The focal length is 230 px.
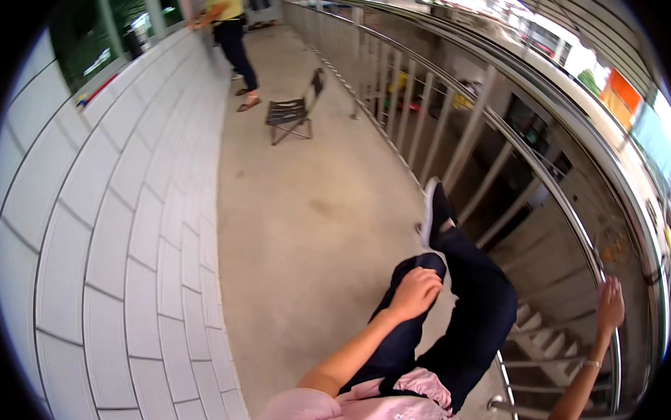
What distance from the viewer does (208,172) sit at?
46.35 inches

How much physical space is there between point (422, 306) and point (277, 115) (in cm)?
158.7

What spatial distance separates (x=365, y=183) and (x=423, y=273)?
2.979 ft

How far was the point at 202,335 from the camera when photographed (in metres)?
0.681

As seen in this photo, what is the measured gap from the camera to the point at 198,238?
0.944m

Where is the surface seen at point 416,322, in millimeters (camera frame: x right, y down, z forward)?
(182, 254, 453)

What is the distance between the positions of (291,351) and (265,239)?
54.5 cm

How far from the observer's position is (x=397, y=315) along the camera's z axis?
16.38 inches

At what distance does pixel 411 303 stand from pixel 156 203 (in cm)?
89.4

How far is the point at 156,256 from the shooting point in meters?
0.600

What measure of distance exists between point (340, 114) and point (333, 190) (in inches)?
30.64

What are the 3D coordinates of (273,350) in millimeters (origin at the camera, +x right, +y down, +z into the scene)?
(-278, 609, 843)

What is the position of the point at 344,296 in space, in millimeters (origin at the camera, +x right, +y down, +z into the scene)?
(39, 394, 994)

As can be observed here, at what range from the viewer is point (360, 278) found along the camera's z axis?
1048mm

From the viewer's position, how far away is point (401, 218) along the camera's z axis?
1.220 metres

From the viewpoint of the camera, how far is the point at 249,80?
71.49 inches

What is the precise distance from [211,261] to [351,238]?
72.1 cm

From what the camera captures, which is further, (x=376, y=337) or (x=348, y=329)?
(x=348, y=329)

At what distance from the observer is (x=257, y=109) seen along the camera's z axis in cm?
192.6
